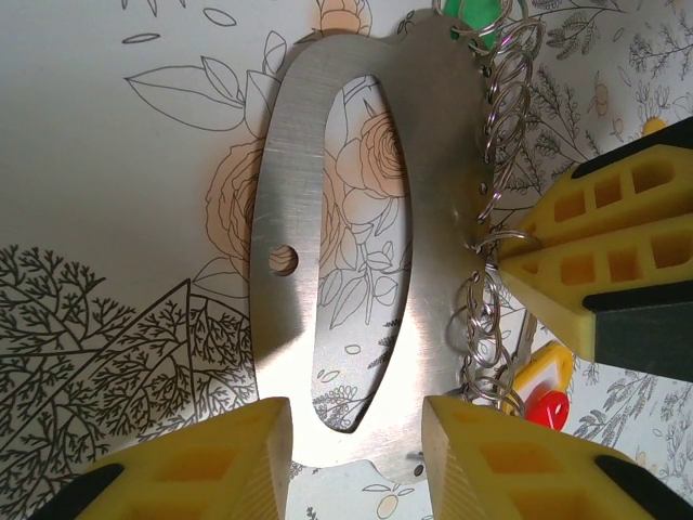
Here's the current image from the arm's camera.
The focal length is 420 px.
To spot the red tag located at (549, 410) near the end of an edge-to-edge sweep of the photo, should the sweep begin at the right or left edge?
left
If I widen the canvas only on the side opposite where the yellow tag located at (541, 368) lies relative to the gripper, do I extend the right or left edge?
left
